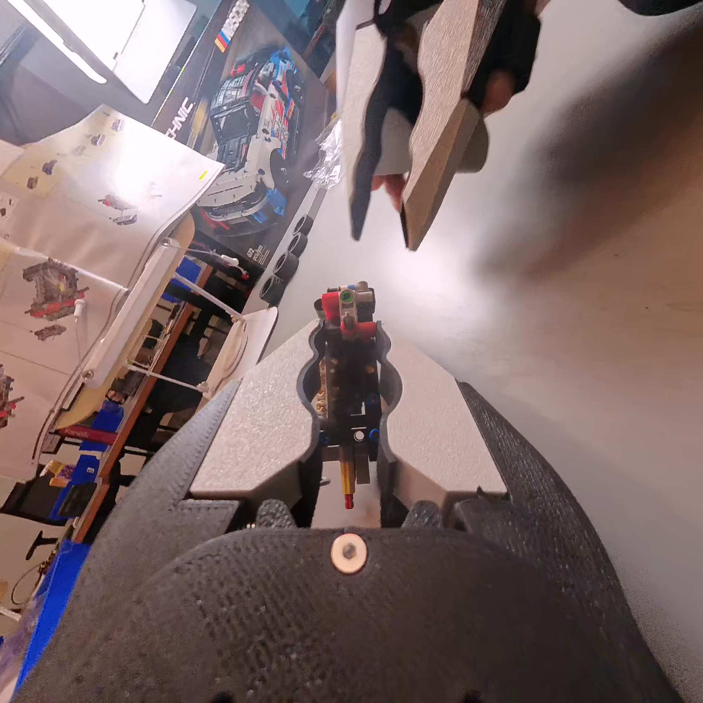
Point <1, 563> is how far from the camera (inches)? 85.0 inches from the camera.
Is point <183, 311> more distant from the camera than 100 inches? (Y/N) N.
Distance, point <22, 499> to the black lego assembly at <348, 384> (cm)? Roughly 343.3 centimeters.
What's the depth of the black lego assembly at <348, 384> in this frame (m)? Around 0.141 meters.
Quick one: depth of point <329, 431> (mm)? Around 142 millimeters.
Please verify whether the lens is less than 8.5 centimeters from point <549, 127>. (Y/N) N.
